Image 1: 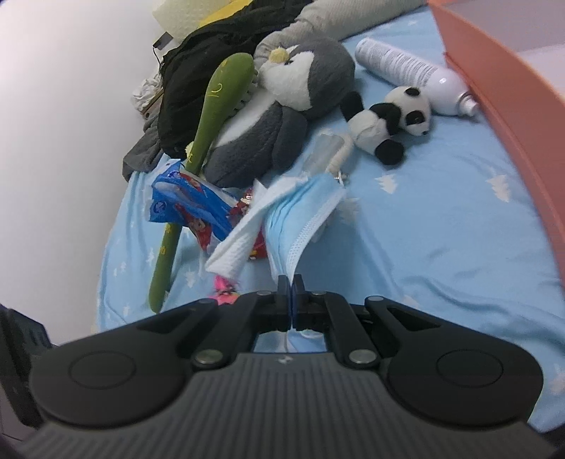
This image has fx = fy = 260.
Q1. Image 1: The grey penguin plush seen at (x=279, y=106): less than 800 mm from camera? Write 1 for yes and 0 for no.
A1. 1

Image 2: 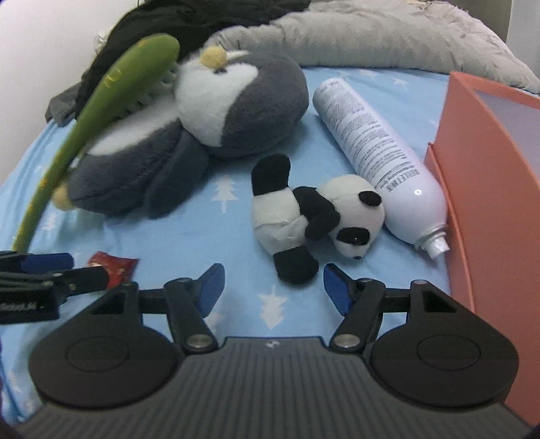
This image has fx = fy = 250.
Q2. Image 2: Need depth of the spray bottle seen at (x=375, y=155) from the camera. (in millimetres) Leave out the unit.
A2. 202

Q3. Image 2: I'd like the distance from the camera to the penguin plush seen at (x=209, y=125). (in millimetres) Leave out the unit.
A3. 222

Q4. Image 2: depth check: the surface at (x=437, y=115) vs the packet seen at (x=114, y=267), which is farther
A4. surface at (x=437, y=115)

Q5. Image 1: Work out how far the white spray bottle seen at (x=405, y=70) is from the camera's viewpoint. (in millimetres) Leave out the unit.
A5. 274

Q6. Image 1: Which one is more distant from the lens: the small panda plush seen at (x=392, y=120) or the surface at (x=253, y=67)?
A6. surface at (x=253, y=67)

